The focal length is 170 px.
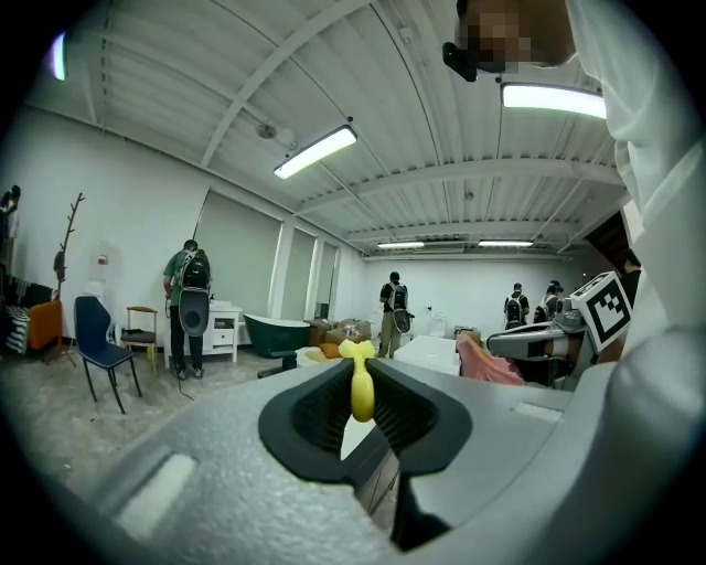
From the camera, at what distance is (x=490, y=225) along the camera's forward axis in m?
2.744

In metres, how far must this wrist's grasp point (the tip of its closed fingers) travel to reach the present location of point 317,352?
2.741

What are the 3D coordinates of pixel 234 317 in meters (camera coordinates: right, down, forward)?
(-1.732, 0.553, 2.033)

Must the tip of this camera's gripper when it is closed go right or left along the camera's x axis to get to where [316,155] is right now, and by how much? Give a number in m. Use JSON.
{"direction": "left", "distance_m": 0.429}

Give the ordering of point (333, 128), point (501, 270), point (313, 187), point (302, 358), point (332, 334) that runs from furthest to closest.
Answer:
point (501, 270)
point (332, 334)
point (313, 187)
point (302, 358)
point (333, 128)

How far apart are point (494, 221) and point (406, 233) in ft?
6.323

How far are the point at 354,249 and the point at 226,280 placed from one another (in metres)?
3.738

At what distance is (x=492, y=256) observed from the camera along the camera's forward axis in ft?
11.732

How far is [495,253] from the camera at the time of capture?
3.597m

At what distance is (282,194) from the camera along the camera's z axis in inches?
114.19

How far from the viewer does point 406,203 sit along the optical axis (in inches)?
110.93

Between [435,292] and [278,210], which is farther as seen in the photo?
[435,292]

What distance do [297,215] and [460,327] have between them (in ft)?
16.156

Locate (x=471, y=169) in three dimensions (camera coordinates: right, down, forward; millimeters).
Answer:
(1394, -1319, 1551)

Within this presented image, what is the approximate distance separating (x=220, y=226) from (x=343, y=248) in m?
3.215

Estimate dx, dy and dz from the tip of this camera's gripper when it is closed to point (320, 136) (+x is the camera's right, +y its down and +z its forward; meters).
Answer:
(-0.421, -1.713, 1.455)

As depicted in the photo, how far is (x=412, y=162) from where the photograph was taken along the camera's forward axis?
72.67 inches

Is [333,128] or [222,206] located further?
[222,206]

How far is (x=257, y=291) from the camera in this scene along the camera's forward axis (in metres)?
2.949

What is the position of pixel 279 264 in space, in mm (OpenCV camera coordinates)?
(-1564, -293, 3225)

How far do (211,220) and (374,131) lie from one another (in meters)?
2.751

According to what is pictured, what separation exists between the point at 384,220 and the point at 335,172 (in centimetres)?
164.8

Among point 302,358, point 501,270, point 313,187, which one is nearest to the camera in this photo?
point 302,358

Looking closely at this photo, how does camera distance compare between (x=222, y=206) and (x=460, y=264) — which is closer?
(x=222, y=206)

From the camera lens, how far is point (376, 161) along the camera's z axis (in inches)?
75.91

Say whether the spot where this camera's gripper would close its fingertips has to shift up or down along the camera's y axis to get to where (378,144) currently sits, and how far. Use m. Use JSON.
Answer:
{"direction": "up", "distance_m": 1.632}

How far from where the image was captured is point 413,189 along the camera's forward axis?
2.390m
